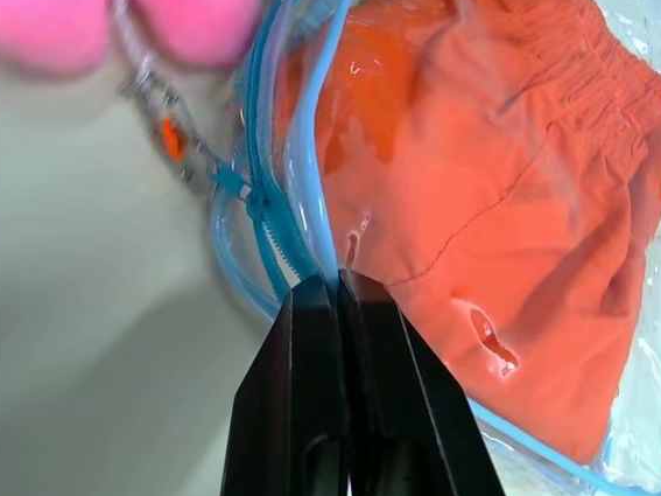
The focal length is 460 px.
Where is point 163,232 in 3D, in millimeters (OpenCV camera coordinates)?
(-44, -4, 120)

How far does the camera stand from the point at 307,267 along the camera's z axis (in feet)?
0.31

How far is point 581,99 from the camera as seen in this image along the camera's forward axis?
0.19 m

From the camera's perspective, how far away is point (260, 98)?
11.3 cm

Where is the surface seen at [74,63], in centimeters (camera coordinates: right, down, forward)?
(-6.5, -4.7, 11.4)

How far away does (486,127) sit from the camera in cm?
15.4

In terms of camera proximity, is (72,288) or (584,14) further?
(584,14)

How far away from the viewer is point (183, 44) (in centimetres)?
12.6

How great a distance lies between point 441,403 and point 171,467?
7.5 cm

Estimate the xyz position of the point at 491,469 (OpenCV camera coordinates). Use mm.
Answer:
(20, 28, 58)

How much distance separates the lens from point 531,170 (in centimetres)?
16.2

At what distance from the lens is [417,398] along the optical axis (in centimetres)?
6.3

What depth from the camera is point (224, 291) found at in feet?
0.40

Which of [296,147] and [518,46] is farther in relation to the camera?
[518,46]

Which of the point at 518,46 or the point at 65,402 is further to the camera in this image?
the point at 518,46

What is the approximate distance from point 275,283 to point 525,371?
0.08m

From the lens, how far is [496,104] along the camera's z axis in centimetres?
16.0

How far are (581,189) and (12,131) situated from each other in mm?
184

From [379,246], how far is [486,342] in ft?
0.14

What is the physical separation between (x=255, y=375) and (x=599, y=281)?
0.477 ft

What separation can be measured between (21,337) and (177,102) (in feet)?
0.24
